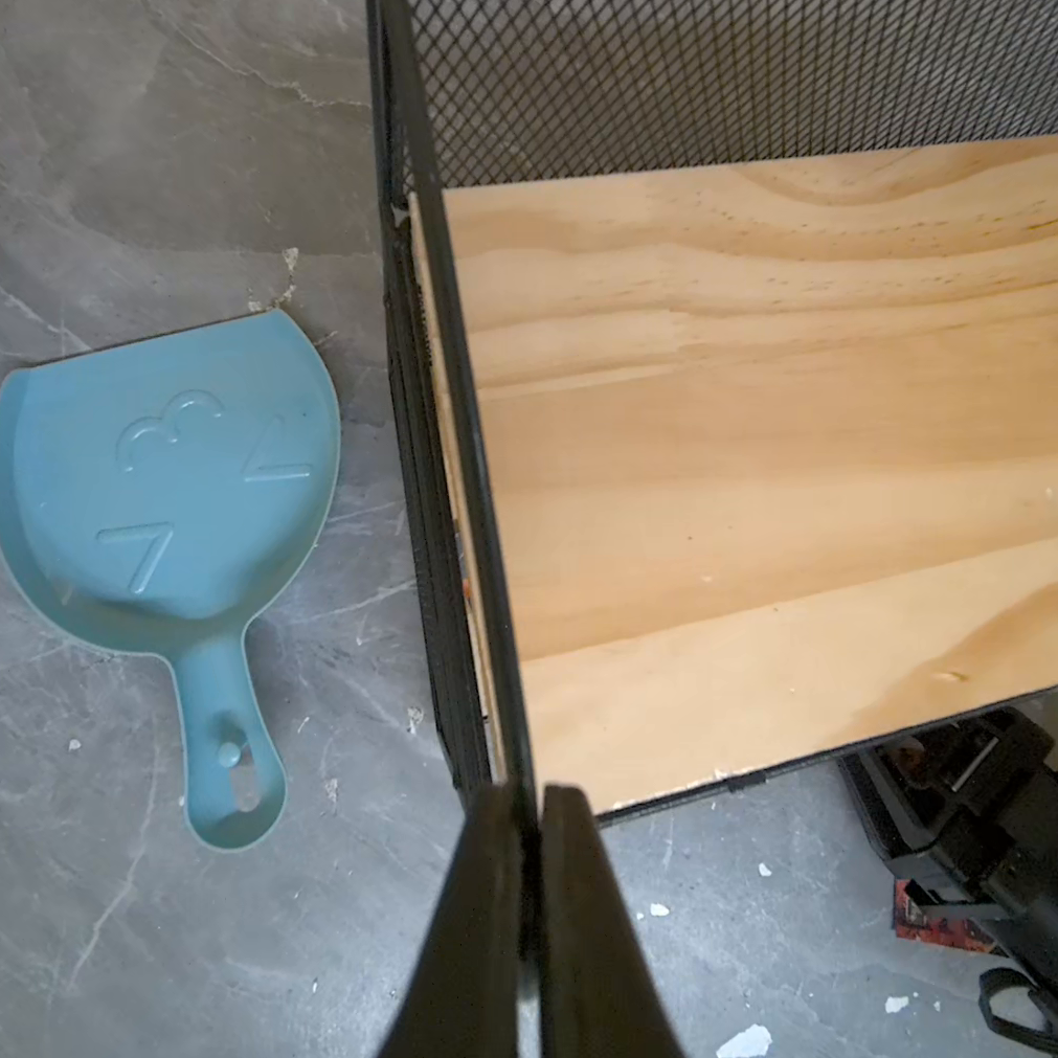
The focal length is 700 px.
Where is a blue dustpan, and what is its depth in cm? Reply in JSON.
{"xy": [159, 472], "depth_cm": 31.3}
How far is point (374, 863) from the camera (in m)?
0.304
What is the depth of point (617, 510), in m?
0.173
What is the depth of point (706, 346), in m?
0.187
